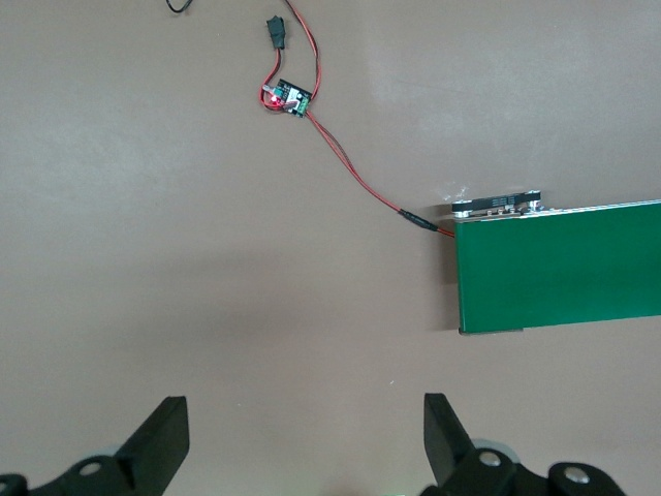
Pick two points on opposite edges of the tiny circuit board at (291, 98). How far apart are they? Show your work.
Actual size ≈ 5.1 cm
Endpoints: (274, 90), (307, 106)
Size in pixels = √((307 − 274)² + (106 − 90)²) = 37 px
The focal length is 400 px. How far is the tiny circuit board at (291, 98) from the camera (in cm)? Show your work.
Depth = focal length × actual size / size in pixels = 400 × 5.1 / 37 = 55.1 cm
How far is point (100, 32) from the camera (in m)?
0.547
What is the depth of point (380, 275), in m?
0.594
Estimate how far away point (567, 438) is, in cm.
63.0
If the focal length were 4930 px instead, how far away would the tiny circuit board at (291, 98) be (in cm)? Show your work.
Depth = focal length × actual size / size in pixels = 4930 × 5.1 / 37 = 679.5 cm
